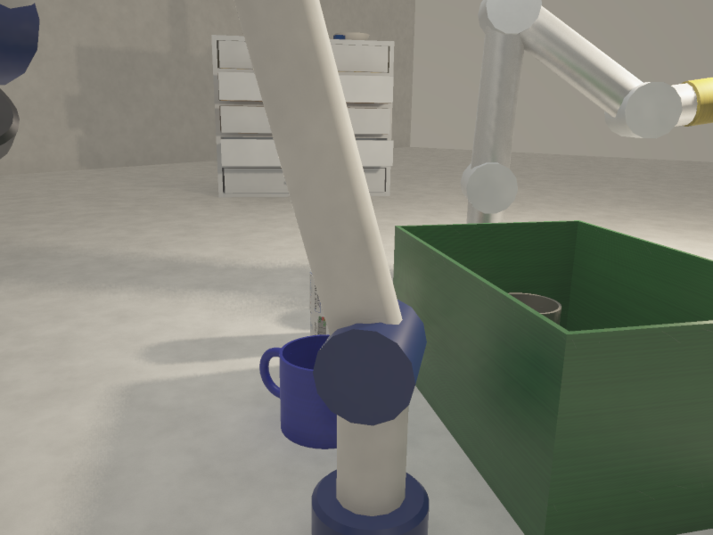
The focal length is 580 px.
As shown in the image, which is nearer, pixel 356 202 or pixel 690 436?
pixel 356 202

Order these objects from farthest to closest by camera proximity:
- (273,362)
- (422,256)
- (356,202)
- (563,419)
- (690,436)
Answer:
(273,362)
(422,256)
(690,436)
(563,419)
(356,202)

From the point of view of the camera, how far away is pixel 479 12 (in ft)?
3.115

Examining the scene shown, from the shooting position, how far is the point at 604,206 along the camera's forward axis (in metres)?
2.075

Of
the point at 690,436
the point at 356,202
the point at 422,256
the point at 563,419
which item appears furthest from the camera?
the point at 422,256

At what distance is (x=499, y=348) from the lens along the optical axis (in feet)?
1.532

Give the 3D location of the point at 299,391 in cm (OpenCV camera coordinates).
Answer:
(-5.2, 11.5, 54.0)

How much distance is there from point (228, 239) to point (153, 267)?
290 mm

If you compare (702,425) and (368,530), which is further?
(702,425)

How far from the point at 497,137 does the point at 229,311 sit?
51.3 centimetres

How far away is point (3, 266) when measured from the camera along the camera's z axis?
1169mm

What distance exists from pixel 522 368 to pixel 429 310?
0.199 m

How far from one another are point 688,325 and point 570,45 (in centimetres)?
63.3

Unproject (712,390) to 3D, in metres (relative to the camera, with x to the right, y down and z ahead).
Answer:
(0.252, 0.087, 0.414)

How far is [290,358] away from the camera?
1.961ft

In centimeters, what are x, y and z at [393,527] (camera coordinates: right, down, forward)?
(2.5, 17.6, 39.5)

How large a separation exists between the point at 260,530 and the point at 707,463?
0.335 m

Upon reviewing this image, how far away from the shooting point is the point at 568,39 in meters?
0.892

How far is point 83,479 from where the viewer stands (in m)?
0.499

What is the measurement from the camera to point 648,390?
401mm

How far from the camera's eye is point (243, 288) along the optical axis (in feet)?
3.429

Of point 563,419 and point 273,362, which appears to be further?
point 273,362

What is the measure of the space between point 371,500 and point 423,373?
25.9cm
